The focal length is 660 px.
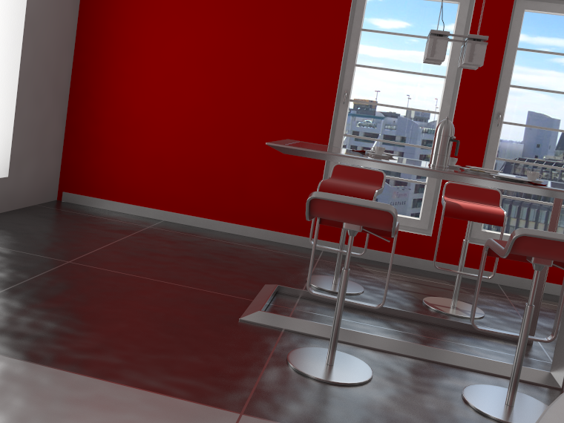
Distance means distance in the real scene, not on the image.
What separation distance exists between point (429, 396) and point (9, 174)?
388 centimetres

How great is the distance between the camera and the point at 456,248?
574cm

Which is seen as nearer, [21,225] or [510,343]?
[510,343]

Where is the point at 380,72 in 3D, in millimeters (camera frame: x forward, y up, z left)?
(5768, 1218, -858)

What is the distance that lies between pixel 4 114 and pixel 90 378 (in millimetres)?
3342

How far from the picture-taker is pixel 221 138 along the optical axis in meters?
5.93

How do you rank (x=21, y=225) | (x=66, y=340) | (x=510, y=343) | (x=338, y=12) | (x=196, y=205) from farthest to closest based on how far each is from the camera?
1. (x=196, y=205)
2. (x=338, y=12)
3. (x=21, y=225)
4. (x=510, y=343)
5. (x=66, y=340)

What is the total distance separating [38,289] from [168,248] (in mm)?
1534

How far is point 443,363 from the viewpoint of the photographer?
11.6 ft

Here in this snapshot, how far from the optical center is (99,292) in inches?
148

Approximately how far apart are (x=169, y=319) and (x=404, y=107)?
125 inches

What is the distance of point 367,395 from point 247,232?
316 cm

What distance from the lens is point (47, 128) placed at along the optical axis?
5.82 m

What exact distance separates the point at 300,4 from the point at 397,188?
5.97 feet

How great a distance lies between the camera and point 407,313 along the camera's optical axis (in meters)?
4.24

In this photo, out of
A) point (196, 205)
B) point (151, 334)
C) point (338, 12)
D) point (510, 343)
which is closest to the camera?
point (151, 334)

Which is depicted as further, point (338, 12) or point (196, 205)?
point (196, 205)

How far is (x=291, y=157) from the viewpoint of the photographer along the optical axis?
19.2 feet

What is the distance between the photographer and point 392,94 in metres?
5.78

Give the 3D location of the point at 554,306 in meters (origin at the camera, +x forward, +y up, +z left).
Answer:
(5.26, -0.73, -2.10)

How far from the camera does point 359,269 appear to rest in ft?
17.8

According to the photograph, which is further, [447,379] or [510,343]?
[510,343]

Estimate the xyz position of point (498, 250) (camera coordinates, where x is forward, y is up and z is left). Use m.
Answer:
(2.96, -0.17, -0.95)
